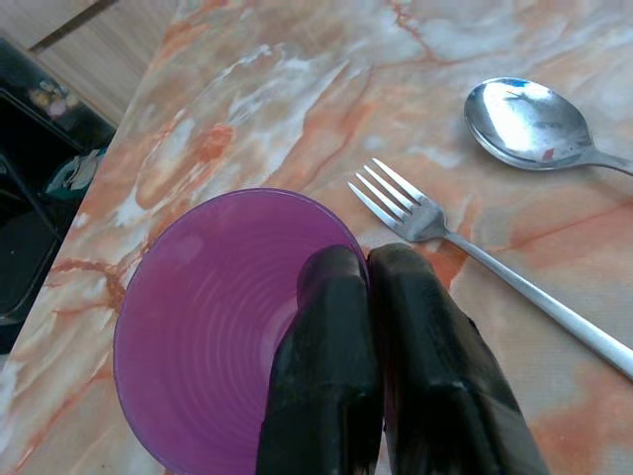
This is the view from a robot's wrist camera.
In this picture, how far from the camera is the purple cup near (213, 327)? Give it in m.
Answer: 0.138 m.
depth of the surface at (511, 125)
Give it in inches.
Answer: About 6.9 in.
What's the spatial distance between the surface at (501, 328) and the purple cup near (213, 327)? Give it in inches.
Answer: My estimate is 4.4 in.
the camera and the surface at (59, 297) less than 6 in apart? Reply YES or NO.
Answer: NO
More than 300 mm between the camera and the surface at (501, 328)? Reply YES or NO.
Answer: NO
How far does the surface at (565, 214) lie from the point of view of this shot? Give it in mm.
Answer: Somewhere near 167 mm.
